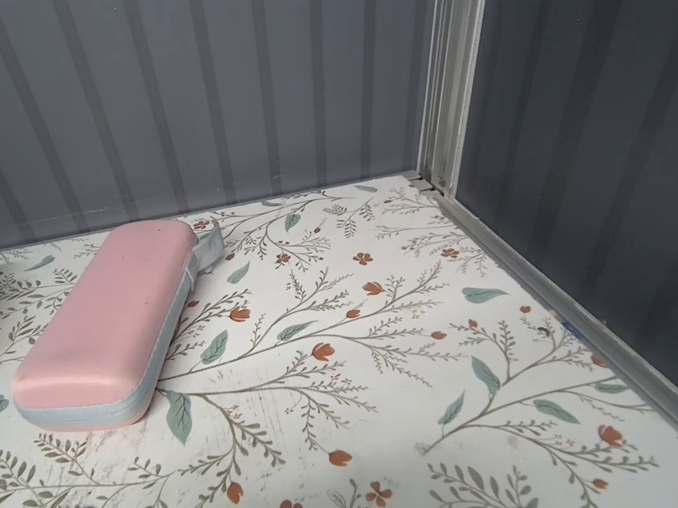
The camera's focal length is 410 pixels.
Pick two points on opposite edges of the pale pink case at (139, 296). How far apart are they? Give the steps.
Real size ~ 17.1 cm
Edge pixels: (56, 431), (185, 222)
Apparent size = sqrt((185 - 56)**2 + (431 - 222)**2) = 246 px
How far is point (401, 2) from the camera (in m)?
0.404
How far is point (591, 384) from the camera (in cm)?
25.2
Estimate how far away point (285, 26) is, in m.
0.391
